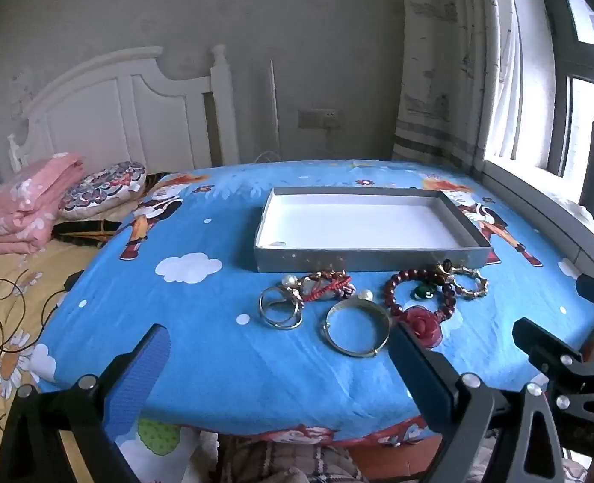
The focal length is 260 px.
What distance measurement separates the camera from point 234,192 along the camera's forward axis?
19.52 inches

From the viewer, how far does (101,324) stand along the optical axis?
0.221 metres

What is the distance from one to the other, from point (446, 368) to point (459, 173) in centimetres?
71.5

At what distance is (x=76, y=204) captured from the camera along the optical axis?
0.628 metres

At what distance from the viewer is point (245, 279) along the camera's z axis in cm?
28.5

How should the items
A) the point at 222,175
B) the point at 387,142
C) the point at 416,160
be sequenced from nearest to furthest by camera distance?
the point at 222,175
the point at 416,160
the point at 387,142

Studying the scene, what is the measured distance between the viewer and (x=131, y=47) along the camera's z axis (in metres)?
0.742

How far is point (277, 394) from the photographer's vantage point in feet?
0.570

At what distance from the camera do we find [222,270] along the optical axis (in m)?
0.299

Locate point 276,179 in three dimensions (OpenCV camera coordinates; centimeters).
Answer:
(-4.3, -13.3, 55.1)

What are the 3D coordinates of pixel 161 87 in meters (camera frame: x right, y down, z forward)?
(-0.560, -0.664, 0.870)

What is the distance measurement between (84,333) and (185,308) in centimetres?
13.0

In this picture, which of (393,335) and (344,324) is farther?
(344,324)

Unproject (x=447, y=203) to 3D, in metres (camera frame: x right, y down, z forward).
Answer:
(0.251, -0.064, 0.384)

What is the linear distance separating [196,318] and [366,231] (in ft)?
0.807

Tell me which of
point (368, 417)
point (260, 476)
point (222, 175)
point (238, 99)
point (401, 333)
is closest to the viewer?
point (401, 333)

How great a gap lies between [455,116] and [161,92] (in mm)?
1121

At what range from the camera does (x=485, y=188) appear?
1.756 ft

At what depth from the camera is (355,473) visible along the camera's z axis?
23.9 centimetres

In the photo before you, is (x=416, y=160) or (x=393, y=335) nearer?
(x=393, y=335)

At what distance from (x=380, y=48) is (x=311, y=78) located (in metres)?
0.337

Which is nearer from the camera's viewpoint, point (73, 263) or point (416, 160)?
point (73, 263)

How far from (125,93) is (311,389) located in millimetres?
1284
